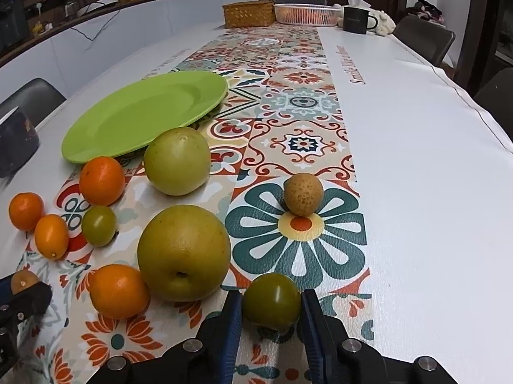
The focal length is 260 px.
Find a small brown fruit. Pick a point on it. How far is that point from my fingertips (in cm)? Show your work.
Where the fingertips would meet: at (273, 298), depth ≈ 12.9 cm
Small brown fruit: at (303, 190), depth ≈ 15.6 cm
Forward = object depth − fingertip depth = 15.6 − 12.9 = 2.7 cm
Right of the fingertips ≈ 1.8 cm
Down from the fingertips ≈ -6.0 cm
Total distance = √(forward² + right² + down²) = √(2.7² + 1.8² + (-6.0)²) = 6.8 cm
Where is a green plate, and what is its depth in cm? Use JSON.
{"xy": [122, 124], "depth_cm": 26.3}
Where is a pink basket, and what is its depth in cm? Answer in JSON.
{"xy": [289, 13], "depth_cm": 67.8}
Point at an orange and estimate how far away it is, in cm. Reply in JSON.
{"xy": [101, 179], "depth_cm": 16.2}
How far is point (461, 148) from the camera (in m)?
0.23
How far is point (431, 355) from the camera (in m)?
0.11
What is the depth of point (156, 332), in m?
0.12
